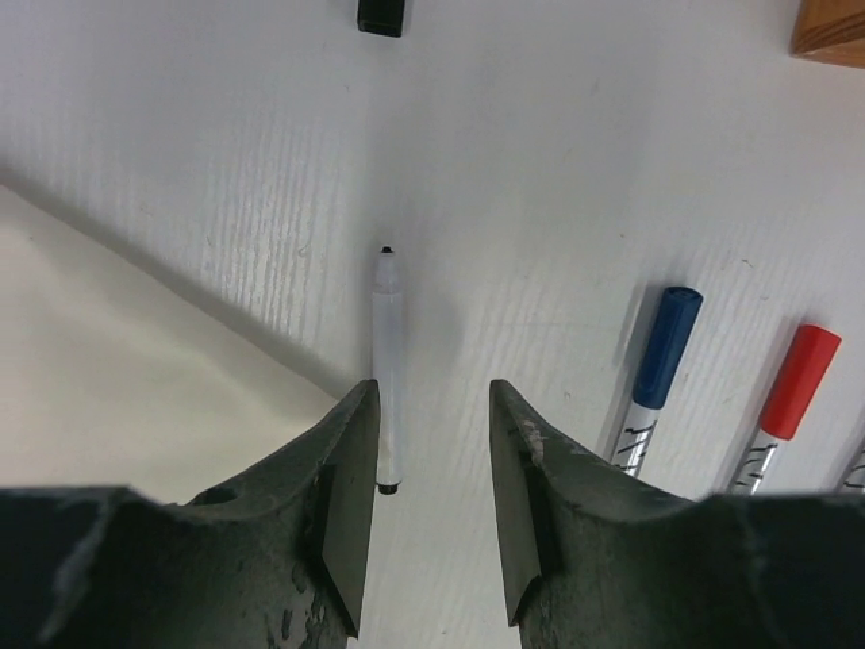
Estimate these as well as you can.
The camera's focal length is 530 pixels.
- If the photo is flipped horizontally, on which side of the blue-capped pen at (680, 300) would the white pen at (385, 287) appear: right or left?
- right
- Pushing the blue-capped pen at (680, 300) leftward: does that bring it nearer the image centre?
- yes
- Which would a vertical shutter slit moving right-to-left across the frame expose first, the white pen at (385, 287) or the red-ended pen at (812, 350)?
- the red-ended pen
